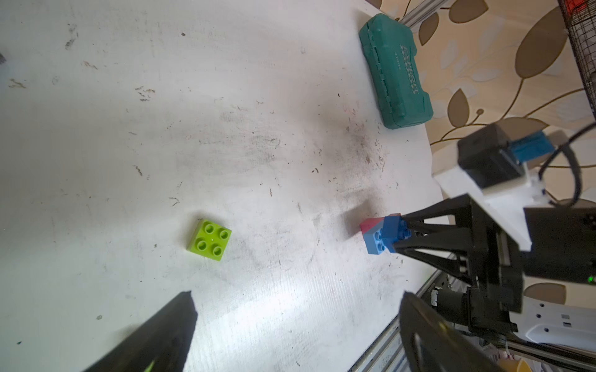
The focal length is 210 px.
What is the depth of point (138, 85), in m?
0.213
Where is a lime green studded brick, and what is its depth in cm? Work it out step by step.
Pixel: (208, 244)
Opposite edges: (193, 233), (225, 246)
Size in pixels = sqrt((225 - 193)**2 + (246 - 233)**2) = 35 px
Actual size ~ 3.4 cm
Distance from the camera = focal length * actual size / size in pixels = 210 * 3.4 / 35 = 20.4 cm
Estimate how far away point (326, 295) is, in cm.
31.2
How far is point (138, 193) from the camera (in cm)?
19.8
